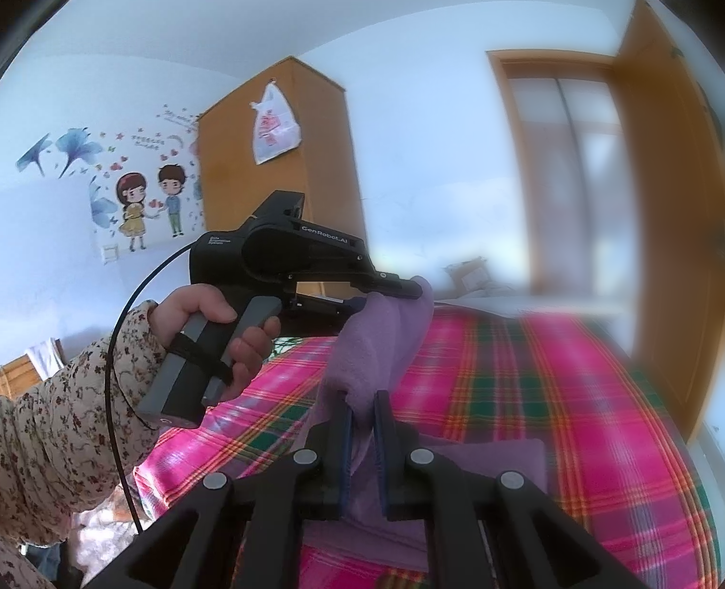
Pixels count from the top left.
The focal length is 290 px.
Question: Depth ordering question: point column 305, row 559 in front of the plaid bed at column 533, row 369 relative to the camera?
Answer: Yep.

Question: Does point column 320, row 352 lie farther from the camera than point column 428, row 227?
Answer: Nope.

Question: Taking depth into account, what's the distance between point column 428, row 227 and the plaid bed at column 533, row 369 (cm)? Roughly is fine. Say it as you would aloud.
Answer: One hundred thirty-two centimetres.

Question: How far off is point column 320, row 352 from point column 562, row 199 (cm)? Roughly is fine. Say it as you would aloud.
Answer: One hundred seventy-three centimetres.

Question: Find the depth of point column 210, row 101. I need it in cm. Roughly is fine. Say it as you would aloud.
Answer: One hundred fifty-seven centimetres.

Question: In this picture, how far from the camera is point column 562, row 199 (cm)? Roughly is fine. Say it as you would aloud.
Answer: One hundred forty-six centimetres.

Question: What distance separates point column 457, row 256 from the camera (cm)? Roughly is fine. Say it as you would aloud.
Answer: One hundred fifty-nine centimetres.

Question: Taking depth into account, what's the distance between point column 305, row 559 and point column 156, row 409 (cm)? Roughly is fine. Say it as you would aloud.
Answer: Seventeen centimetres.

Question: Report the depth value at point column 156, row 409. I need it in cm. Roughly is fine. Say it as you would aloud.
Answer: Thirteen centimetres.

